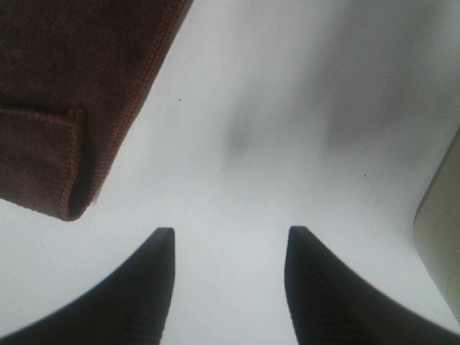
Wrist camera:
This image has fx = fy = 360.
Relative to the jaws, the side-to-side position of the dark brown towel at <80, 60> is 6.2 cm to the left.
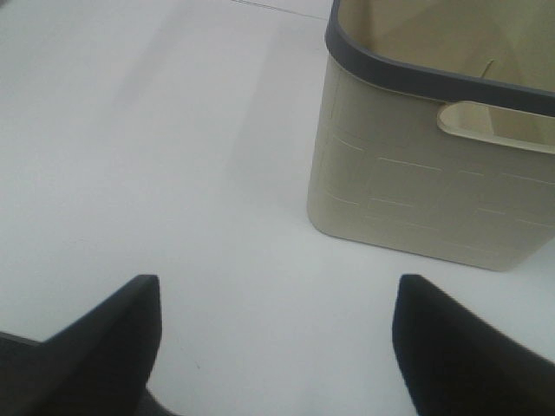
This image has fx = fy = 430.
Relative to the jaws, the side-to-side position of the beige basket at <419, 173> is 11.1 cm to the right.
